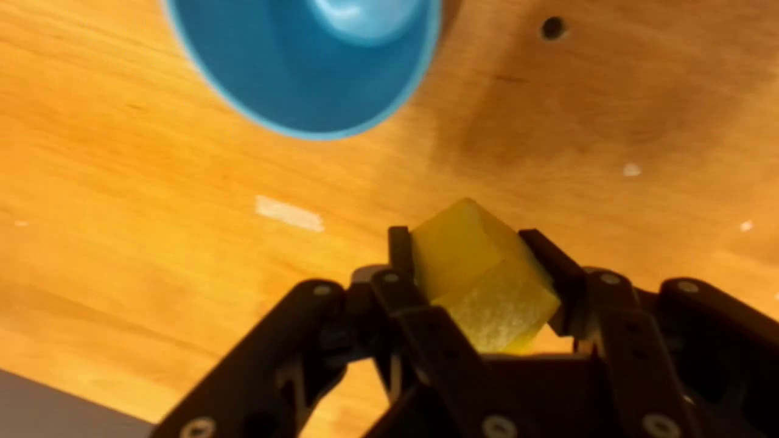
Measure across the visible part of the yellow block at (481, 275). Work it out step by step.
Actual size: about 5.3 cm
Edges: (427, 220), (537, 333)
Size in the image = sqrt((537 - 427)^2 + (333 - 220)^2) = 158 px
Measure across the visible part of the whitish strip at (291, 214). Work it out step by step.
Actual size: about 4.4 cm
Edges: (254, 203), (324, 225)
Size in the image = sqrt((324 - 254)^2 + (225 - 203)^2) = 73 px
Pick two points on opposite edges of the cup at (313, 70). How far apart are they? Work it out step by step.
Actual size: about 7.3 cm
Edges: (199, 70), (426, 70)
Size in the image = 426 - 199 = 227 px
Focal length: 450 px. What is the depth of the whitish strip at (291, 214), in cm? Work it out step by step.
Depth = focal length * actual size / size in the image = 450 * 4.4 / 73 = 27.1 cm
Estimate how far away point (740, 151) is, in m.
0.20
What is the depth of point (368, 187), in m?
0.25
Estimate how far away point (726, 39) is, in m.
0.18
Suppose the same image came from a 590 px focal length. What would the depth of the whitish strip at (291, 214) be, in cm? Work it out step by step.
Depth = focal length * actual size / size in the image = 590 * 4.4 / 73 = 35.6 cm
